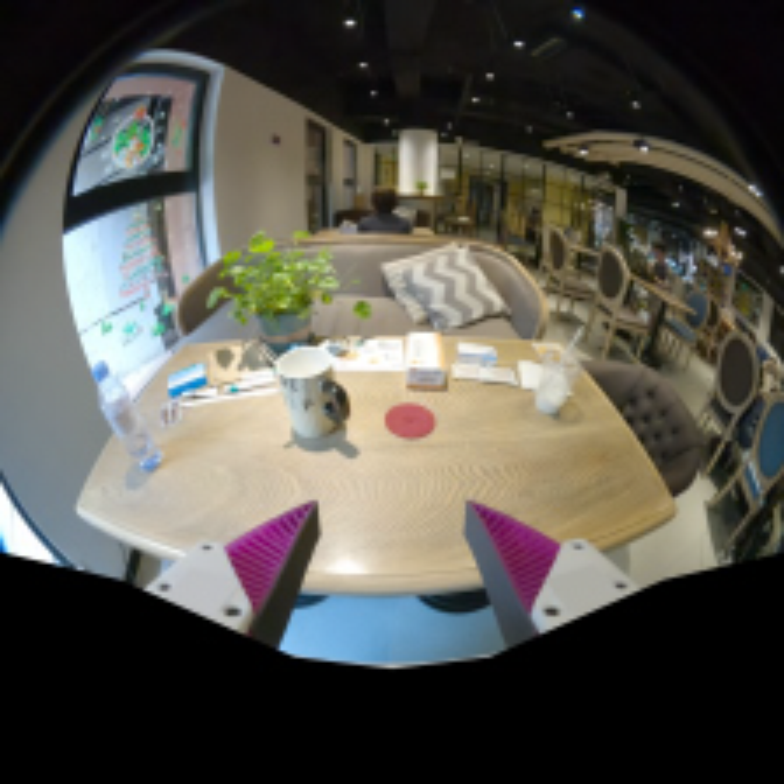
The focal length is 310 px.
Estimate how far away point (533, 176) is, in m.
4.646
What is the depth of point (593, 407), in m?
0.581
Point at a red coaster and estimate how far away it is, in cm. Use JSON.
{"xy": [411, 421], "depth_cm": 54.1}
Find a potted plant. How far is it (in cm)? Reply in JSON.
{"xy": [278, 288], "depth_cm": 60.3}
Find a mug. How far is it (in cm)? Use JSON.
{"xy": [313, 393], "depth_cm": 44.2}
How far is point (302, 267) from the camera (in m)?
0.605
